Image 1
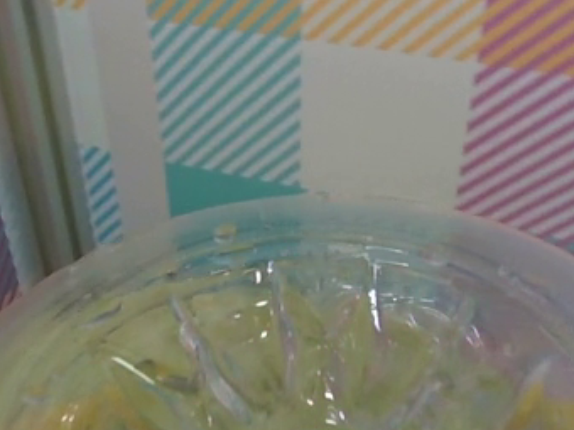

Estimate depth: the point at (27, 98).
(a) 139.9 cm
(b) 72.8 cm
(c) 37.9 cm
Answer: c
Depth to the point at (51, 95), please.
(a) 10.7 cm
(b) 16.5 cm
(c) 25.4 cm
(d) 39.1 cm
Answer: d
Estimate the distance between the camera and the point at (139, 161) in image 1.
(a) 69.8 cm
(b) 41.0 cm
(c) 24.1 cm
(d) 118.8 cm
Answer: b
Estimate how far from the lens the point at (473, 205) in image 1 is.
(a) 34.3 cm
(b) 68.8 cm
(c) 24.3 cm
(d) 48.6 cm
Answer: a
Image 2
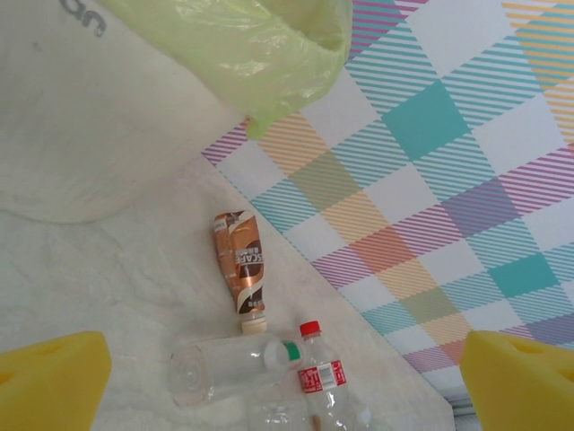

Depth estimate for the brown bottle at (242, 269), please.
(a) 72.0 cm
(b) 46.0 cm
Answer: b
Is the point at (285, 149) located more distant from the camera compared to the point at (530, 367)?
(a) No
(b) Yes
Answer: b
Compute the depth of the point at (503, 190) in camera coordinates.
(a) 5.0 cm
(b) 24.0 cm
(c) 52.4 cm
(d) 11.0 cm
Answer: c
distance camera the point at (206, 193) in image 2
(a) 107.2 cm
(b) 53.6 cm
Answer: b
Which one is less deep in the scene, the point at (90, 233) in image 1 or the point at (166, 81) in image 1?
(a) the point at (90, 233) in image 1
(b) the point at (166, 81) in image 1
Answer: b
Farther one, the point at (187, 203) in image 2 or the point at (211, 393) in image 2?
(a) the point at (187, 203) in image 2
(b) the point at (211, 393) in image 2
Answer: a
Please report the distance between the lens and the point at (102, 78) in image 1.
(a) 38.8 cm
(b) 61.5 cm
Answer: a
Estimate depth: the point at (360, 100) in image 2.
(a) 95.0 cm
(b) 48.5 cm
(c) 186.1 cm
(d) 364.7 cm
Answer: b
